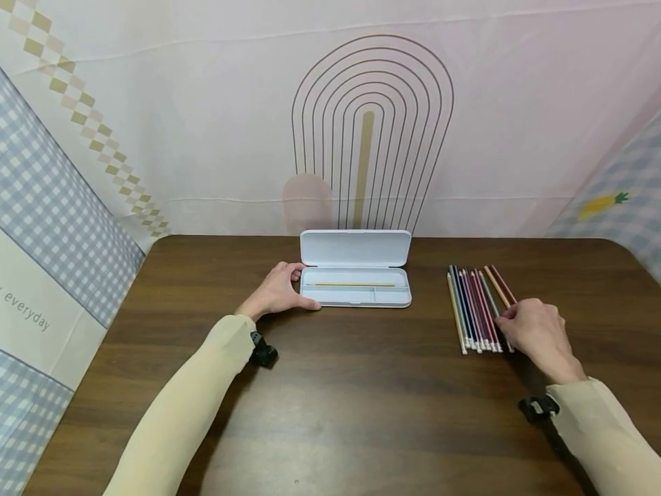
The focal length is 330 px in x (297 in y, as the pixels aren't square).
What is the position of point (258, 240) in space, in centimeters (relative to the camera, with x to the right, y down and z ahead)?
(-16.7, -1.8, 74.8)

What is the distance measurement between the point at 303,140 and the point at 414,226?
31.2 cm

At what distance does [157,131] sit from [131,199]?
0.17 m

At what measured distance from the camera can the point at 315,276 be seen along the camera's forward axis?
648 millimetres

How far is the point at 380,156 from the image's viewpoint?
58.5cm

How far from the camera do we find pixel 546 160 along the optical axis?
0.59 metres

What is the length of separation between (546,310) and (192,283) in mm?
601

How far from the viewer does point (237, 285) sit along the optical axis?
25.48 inches

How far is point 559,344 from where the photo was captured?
0.47 meters

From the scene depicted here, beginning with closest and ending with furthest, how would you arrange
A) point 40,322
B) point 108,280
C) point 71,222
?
point 40,322 → point 71,222 → point 108,280

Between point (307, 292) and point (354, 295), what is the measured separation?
8.8 cm

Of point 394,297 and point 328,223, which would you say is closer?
point 394,297

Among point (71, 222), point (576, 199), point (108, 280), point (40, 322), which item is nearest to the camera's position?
point (40, 322)

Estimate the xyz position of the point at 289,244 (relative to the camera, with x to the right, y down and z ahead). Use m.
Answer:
(-0.095, -0.009, 0.751)

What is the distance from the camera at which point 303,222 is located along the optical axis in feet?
2.32

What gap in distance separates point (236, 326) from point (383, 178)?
1.275ft

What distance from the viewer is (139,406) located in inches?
18.69

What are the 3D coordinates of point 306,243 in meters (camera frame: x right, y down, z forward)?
(-0.046, -0.008, 0.628)

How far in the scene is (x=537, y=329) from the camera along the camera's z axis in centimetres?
48.5

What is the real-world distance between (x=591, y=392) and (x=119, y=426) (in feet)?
2.01

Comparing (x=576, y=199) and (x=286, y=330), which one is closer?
(x=286, y=330)

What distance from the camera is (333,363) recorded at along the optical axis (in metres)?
0.53

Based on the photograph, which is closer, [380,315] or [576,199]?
[380,315]
